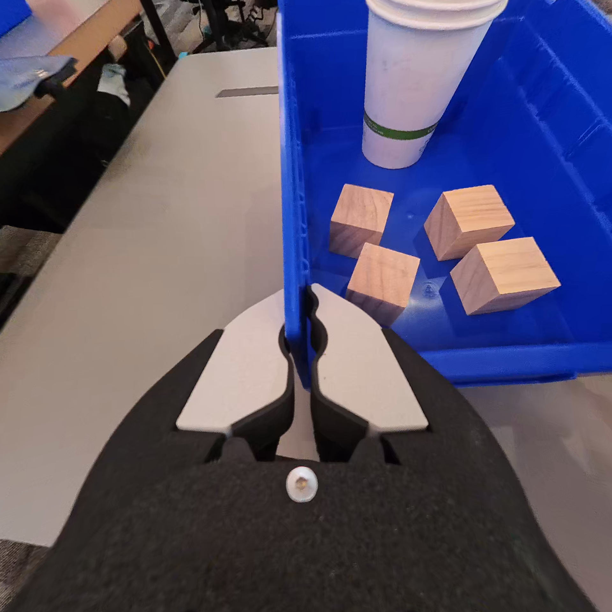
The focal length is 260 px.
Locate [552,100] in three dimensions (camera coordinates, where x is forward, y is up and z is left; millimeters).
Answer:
(194, 155, -186)

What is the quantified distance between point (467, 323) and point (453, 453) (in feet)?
0.538

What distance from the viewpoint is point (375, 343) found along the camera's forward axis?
8.8 cm

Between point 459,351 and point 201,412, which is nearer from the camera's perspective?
point 201,412

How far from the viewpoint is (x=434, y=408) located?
0.219 ft

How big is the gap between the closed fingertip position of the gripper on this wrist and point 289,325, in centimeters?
4.8

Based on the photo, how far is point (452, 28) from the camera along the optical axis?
153mm

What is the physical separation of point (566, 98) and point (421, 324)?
0.628 ft

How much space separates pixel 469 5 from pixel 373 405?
22.4cm

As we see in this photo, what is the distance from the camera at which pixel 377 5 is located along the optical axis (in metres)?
0.164

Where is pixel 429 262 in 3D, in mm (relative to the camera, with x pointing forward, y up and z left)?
(217, 37, -104)

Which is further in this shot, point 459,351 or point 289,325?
point 459,351

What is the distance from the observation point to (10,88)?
24.3cm

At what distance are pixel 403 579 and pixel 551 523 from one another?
198mm

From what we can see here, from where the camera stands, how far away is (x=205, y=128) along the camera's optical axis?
1.293 feet

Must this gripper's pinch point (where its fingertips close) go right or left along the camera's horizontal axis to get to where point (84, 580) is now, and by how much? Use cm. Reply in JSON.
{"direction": "left", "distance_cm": 3.2}

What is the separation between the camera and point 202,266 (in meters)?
0.272

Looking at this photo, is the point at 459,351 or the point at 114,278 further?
the point at 114,278

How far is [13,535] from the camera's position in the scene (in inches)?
7.02

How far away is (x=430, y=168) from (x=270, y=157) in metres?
0.202

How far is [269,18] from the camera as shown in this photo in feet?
7.780

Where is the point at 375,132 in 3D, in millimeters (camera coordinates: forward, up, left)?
(234, 158, -63)

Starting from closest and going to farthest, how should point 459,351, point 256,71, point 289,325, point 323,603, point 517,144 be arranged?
point 323,603 → point 289,325 → point 459,351 → point 517,144 → point 256,71

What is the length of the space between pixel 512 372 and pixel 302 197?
0.156 metres

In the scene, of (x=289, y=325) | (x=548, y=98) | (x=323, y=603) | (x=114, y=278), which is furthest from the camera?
(x=114, y=278)

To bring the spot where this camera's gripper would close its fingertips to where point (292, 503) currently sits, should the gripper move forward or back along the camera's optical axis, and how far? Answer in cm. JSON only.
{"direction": "back", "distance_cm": 9.7}

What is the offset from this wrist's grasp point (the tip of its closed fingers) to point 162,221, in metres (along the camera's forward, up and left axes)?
(0.166, 0.092, 0.171)
